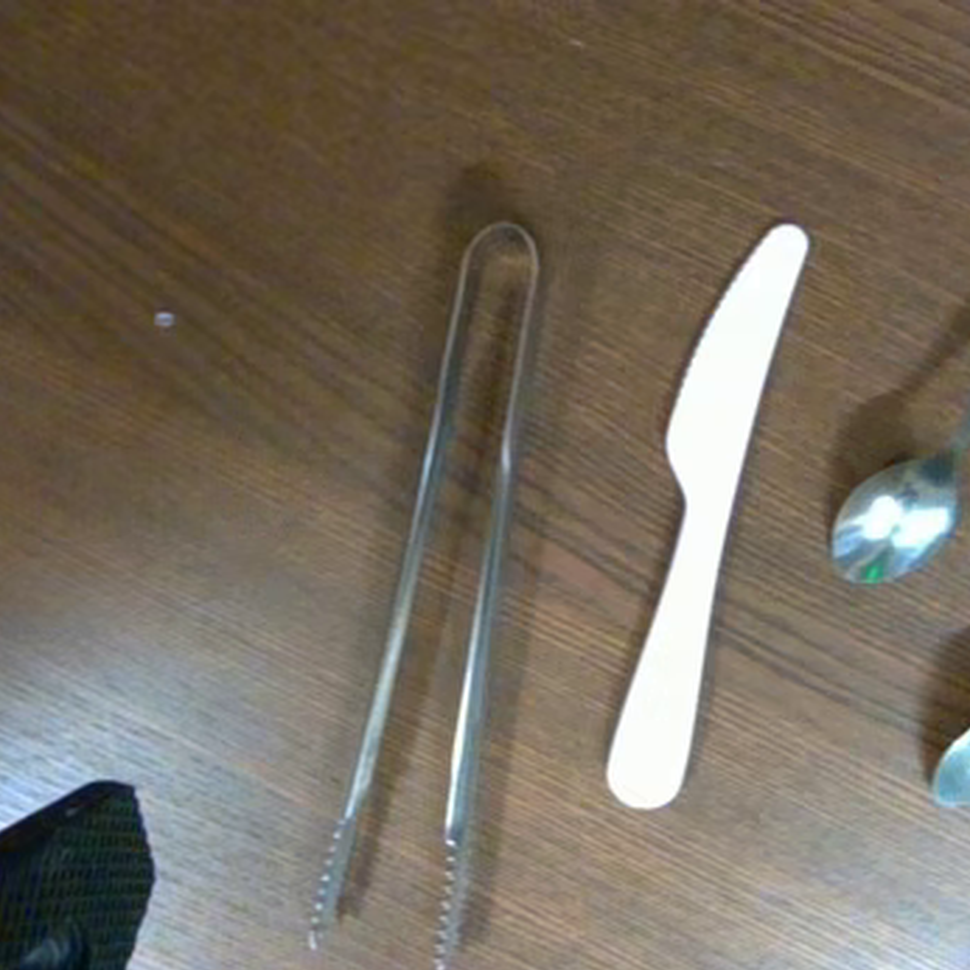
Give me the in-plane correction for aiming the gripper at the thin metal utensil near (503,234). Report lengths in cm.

2.3 cm left, 2.7 cm up.

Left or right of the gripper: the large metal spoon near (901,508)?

Right.

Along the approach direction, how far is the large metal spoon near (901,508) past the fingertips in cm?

15.4 cm.

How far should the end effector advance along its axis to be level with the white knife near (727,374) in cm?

17.9 cm.

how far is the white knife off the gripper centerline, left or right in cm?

4.1 cm right.

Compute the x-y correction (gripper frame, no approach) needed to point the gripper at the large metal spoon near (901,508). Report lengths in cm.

8.8 cm right, 3.9 cm down.

